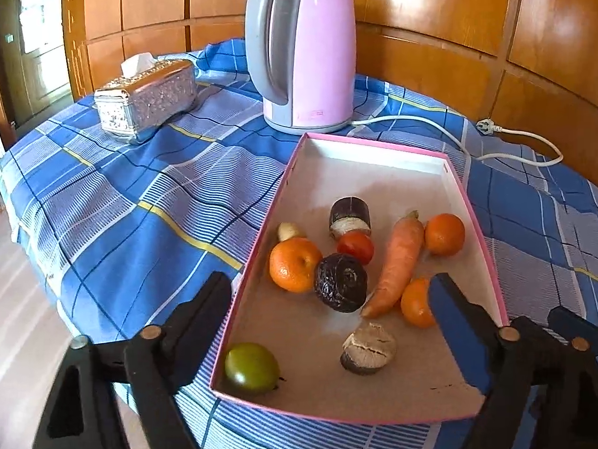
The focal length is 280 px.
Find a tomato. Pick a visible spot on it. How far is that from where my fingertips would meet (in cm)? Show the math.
Where the fingertips would meet: at (328, 269), depth ≈ 13.1 cm
Tomato: at (355, 244), depth ≈ 21.4 cm
Ahead = object depth − fingertip depth = 21.4 − 13.1 = 8.3 cm
Right of the fingertips ≈ 2.1 cm
Down from the fingertips ≈ 0.2 cm
Distance = √(ahead² + right² + down²) = √(8.3² + 2.1² + 0.2²) = 8.6 cm
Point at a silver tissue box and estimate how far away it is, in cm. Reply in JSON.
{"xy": [133, 105], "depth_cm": 32.8}
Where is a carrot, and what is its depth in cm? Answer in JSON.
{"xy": [405, 242], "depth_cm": 21.5}
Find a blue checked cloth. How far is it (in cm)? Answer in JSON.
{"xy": [123, 232], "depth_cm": 22.5}
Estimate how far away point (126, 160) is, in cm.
32.5
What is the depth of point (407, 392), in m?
0.14
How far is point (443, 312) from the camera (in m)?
0.09
